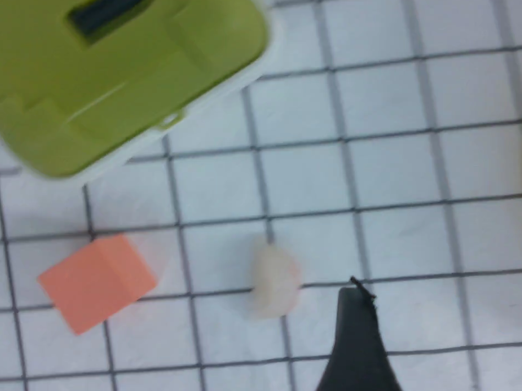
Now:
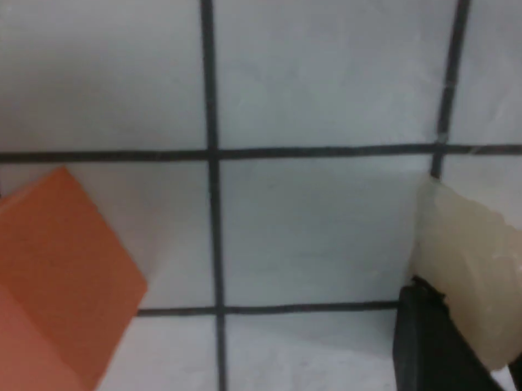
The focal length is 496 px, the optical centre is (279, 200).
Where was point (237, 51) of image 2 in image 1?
[176, 204]
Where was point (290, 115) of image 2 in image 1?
[198, 226]
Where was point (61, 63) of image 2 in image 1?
[111, 214]
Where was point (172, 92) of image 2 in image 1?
[152, 221]
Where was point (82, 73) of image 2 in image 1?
[119, 217]
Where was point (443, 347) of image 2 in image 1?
on the gripper
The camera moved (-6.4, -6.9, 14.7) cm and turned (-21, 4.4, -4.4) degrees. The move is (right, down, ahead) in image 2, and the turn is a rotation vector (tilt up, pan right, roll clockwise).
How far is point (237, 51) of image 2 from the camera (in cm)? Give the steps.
Match in image 1: (176, 204)
Lens distortion: small
Corrected for the turn = (176, 204) rotated by (21, -4.4, 4.4) degrees = (134, 2)
Disparity in x = 134 - 237 = -103 px
Pixels from centre = 134 - 279 = -145 px
Depth = (focal length * move right - pixels from centre * move ahead) / disparity = (496 * (-6.4) - (-145) * 14.7) / (-103) = (-3174.4 - (-2131.5)) / (-103) = -1042.9 / (-103) = 10.1 cm
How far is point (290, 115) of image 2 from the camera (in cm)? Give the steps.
Match in image 1: (198, 226)
Lens distortion: small
Corrected for the turn = (198, 226) rotated by (21, -4.4, 4.4) degrees = (158, 29)
Disparity in x = 158 - 290 = -132 px
Pixels from centre = 158 - 279 = -121 px
Depth = (focal length * move right - pixels from centre * move ahead) / disparity = (496 * (-6.4) - (-121) * 14.7) / (-132) = (-3174.4 - (-1778.7)) / (-132) = -1395.7 / (-132) = 10.6 cm
